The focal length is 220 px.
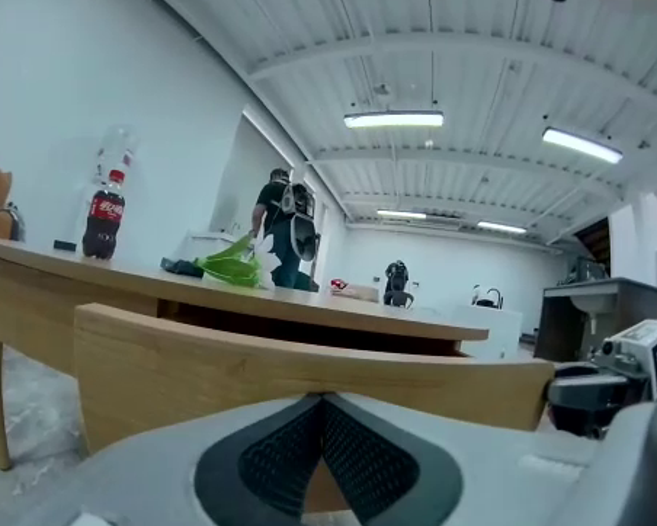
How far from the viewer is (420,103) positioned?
2.366 metres

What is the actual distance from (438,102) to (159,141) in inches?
119.22

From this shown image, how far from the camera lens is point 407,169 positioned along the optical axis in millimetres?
3895

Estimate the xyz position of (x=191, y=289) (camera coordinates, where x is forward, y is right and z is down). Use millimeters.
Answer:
(151, -106, 19)

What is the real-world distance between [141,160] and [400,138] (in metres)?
3.311

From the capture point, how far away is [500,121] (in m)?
2.198

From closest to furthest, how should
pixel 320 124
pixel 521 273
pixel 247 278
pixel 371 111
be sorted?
pixel 247 278 → pixel 371 111 → pixel 320 124 → pixel 521 273

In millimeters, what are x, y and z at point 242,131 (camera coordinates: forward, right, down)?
(2545, -1099, -1727)

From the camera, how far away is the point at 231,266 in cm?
28.7

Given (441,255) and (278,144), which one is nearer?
(278,144)

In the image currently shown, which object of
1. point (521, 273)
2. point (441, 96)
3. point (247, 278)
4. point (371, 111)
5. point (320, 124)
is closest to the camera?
point (247, 278)

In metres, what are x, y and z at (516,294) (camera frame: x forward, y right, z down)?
(4.259, 4.477, 0.638)

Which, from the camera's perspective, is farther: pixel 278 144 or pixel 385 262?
pixel 385 262

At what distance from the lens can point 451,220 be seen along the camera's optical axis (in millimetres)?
4799

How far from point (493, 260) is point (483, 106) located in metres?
3.706

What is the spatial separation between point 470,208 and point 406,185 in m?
1.561

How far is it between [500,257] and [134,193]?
6497 millimetres

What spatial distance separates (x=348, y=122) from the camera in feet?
8.390

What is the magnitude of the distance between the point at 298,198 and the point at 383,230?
3669 millimetres

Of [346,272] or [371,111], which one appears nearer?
[371,111]

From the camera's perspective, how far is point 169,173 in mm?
1643

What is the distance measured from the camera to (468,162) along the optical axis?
9.699 ft

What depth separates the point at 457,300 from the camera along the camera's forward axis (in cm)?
464.9
